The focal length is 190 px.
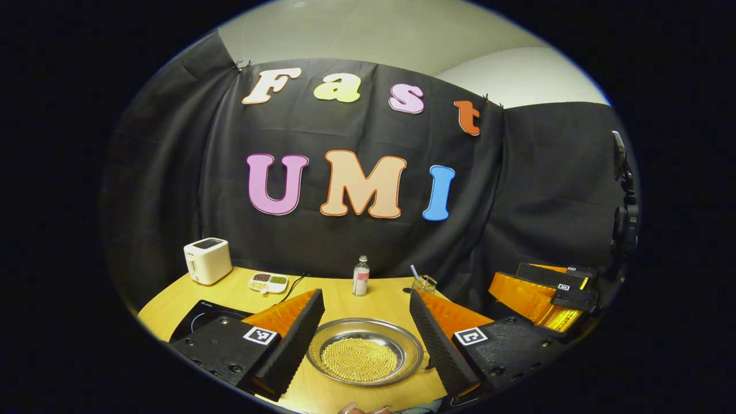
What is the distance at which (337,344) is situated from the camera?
0.336 metres

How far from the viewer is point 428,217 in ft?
2.666

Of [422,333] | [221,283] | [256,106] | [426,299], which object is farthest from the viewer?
[256,106]

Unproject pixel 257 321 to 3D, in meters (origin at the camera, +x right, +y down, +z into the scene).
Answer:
(-0.067, 0.076, 0.076)

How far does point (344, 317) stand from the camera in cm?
50.0

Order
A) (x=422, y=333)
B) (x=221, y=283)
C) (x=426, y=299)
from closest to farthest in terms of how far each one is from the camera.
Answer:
(x=422, y=333), (x=426, y=299), (x=221, y=283)

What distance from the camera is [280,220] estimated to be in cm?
74.8

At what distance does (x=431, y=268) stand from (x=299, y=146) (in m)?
0.906

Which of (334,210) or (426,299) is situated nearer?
(426,299)

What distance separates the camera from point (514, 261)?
0.678m

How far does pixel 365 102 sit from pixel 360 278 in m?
0.848

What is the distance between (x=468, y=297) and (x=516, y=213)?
63.9 cm

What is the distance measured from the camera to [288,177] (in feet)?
2.357

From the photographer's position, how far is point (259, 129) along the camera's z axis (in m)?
0.668

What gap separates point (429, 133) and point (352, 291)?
850mm

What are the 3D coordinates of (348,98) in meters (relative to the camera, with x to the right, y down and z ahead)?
(-0.092, -0.579, 0.694)

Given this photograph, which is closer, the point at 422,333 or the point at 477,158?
the point at 422,333

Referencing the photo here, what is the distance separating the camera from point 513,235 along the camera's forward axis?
2.319ft

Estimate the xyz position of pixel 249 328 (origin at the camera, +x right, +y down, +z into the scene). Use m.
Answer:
(-0.062, 0.070, 0.061)

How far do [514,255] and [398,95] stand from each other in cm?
106.9

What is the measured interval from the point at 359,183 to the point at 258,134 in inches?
21.60

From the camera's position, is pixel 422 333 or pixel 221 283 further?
pixel 221 283

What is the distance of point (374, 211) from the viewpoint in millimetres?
773
